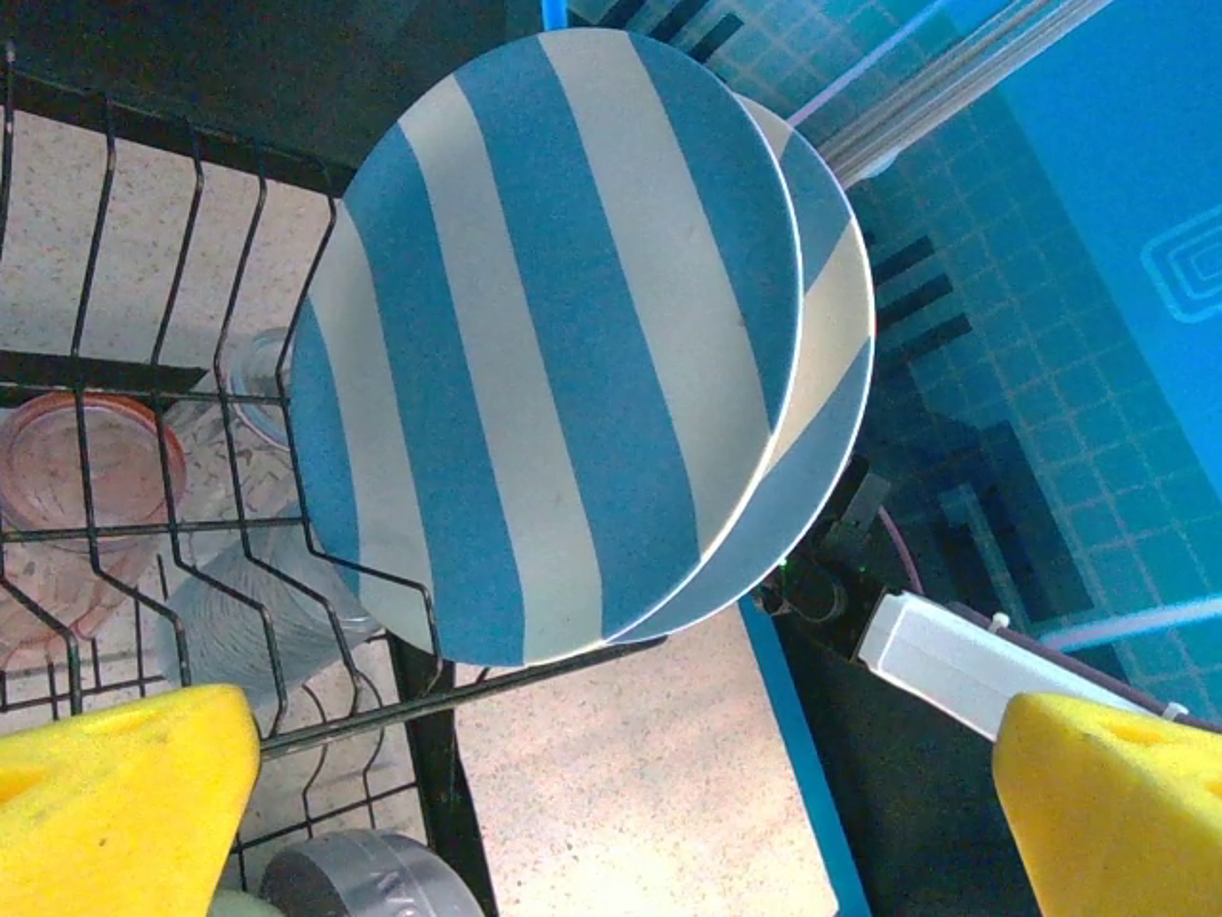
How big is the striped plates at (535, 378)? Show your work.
Real size ≈ 19.5 cm
Edge pixels: (440, 654), (652, 42)
Size in the image = √((652 - 440)² + (654 - 42)²) = 648 px
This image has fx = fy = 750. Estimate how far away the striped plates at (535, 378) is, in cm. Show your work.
Distance from the camera = focal length × real size / size in the image = 750 × 19.5 / 648 = 22.6 cm
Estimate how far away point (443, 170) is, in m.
0.260
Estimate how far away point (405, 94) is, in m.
0.552
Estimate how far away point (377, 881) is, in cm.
29.1
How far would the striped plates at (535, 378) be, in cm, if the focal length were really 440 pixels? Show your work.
Distance from the camera = focal length × real size / size in the image = 440 × 19.5 / 648 = 13.2 cm
